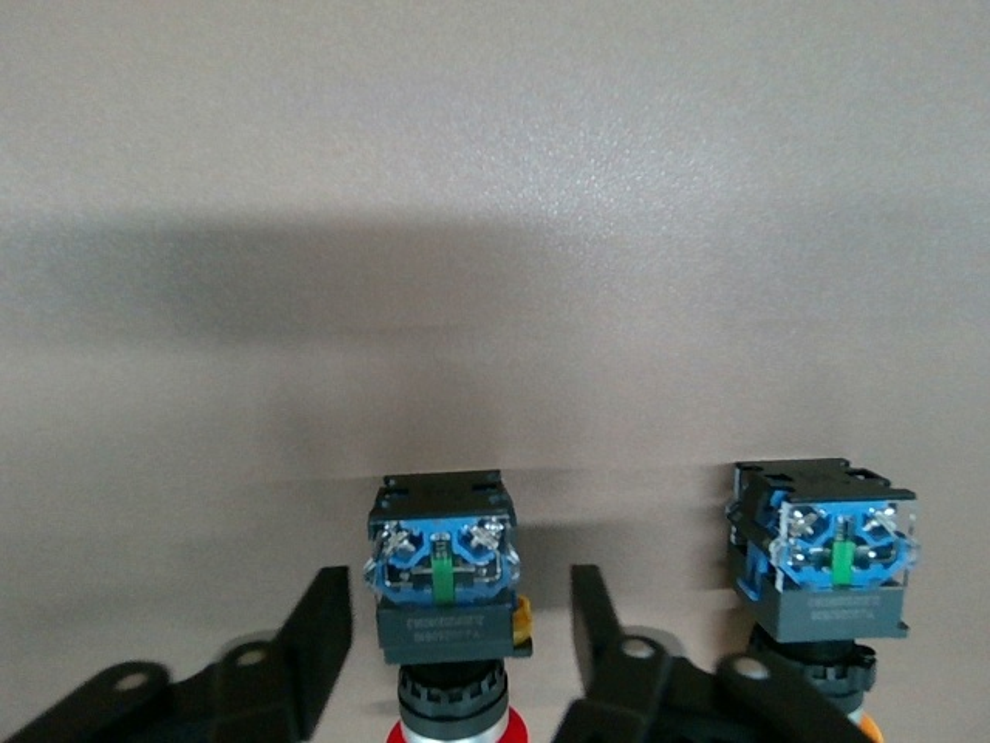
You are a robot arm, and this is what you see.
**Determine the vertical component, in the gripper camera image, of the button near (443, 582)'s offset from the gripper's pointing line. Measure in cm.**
Up: 1.6 centimetres

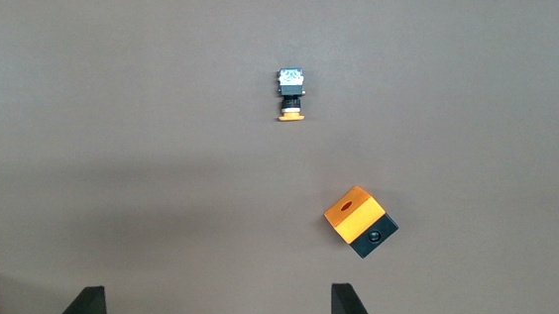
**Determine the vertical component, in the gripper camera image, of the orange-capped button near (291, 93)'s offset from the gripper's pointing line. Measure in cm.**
Up: 9.9 centimetres

